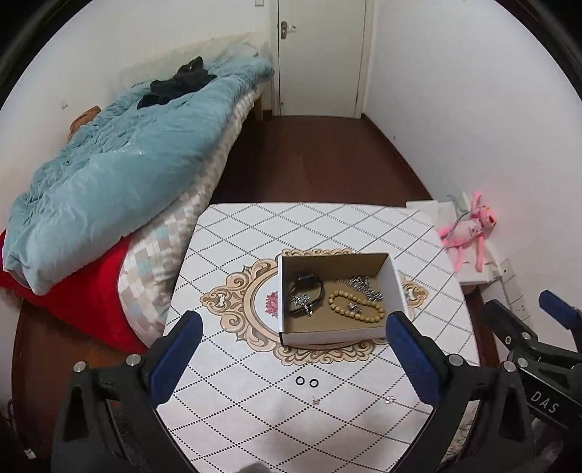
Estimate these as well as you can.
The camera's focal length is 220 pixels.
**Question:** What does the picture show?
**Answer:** A bedroom seen from a gripper's camera, with a box of jewellery-like items on a patterned table beside a bed with a blue quilt.

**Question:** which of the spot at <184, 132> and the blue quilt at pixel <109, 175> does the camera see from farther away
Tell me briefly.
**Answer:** It would be the spot at <184, 132>.

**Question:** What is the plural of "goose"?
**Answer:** The plural of "goose" is "geese".

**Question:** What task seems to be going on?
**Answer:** Sorting small jewellery-like items

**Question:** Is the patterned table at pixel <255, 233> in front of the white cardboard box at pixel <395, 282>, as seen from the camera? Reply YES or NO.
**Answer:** NO.

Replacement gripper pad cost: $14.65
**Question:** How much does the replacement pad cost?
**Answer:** It costs $14.65.

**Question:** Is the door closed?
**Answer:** Yes, it's closed.

